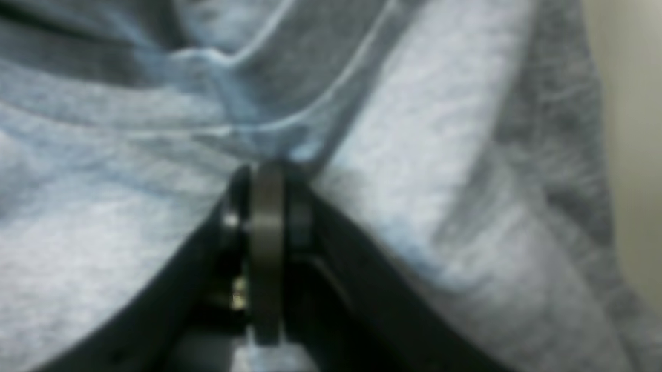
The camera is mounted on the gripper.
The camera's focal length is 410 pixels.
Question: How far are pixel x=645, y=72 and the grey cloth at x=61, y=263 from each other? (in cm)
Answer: ~16 centimeters

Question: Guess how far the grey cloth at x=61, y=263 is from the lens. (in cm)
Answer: ~11 centimeters

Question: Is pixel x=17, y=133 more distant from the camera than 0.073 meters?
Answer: yes

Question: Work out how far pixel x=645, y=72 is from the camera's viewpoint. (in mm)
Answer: ~111 millimeters

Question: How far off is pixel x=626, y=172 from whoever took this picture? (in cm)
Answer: ~11 centimeters

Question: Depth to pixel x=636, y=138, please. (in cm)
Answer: ~11 centimeters

